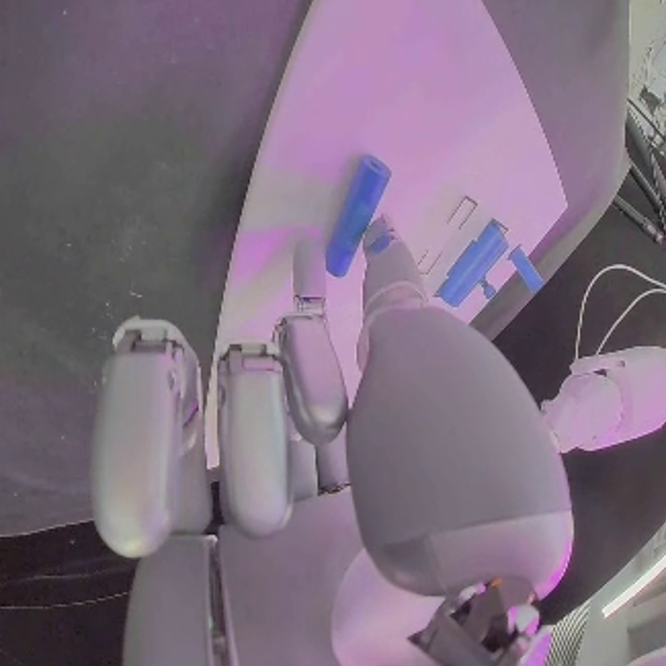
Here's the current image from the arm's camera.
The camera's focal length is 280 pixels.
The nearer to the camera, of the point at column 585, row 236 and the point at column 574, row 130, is the point at column 574, row 130.
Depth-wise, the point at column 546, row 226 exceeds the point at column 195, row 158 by 19 cm.
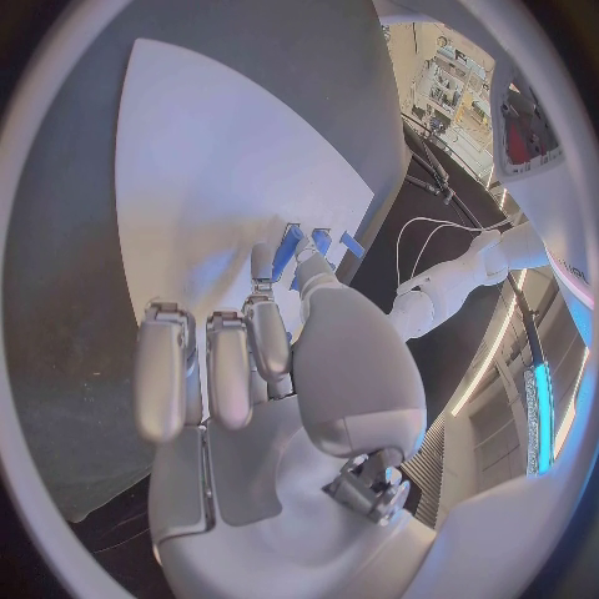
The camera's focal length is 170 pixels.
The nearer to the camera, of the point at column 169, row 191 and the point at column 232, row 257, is the point at column 169, row 191.
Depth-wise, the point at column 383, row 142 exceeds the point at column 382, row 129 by 3 cm.
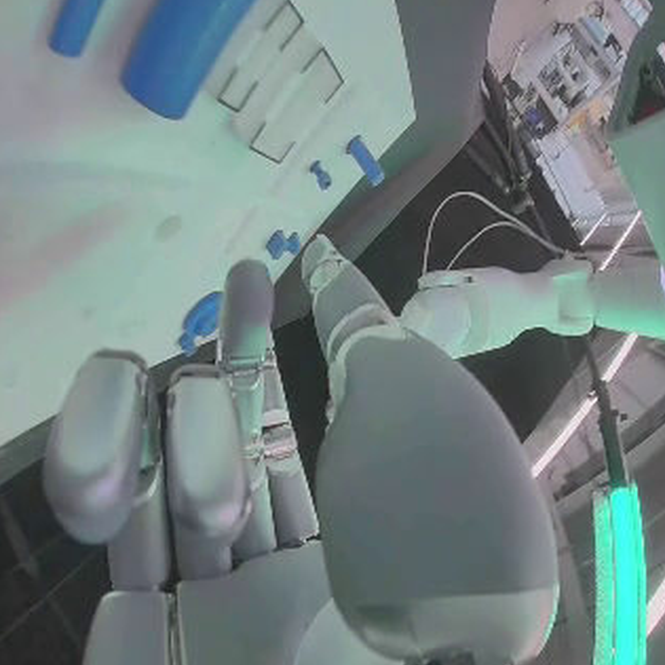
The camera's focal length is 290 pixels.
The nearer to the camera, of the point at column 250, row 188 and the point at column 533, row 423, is the point at column 250, row 188.
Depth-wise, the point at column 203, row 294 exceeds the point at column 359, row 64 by 11 cm.
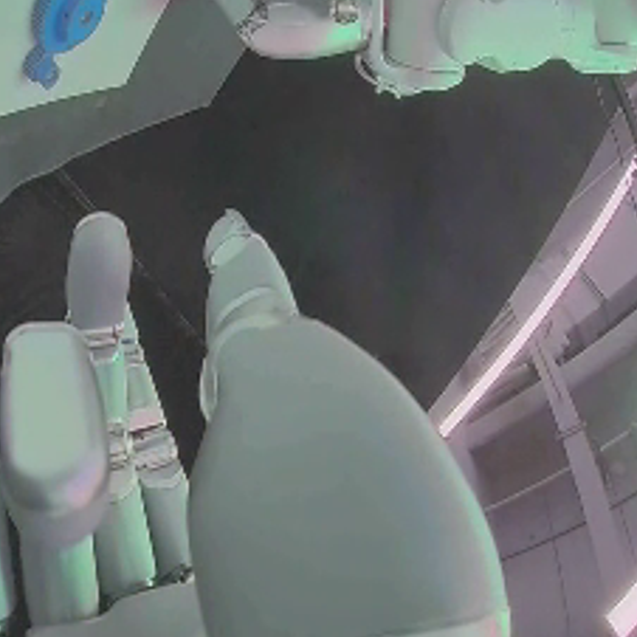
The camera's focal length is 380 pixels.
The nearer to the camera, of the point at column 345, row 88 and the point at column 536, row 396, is the point at column 345, row 88.
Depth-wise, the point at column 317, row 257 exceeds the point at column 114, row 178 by 18 cm.
